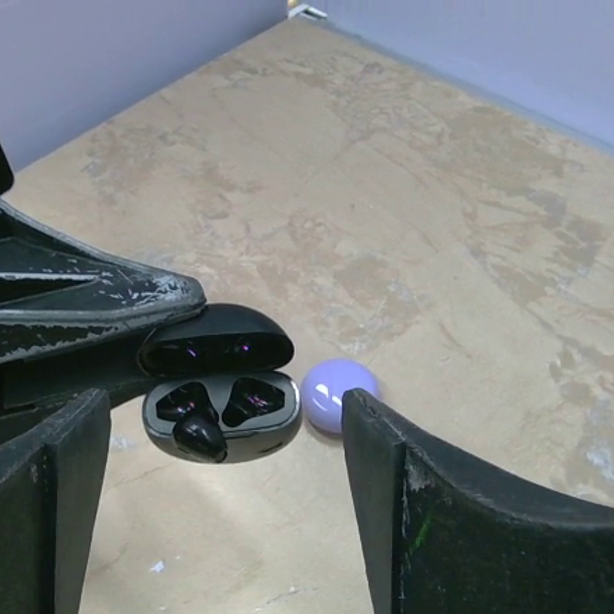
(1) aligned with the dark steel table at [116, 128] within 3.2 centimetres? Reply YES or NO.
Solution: Not in frame
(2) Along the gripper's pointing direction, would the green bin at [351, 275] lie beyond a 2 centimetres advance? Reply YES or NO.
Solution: Not in this picture
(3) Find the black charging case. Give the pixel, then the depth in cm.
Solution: [223, 408], 16 centimetres
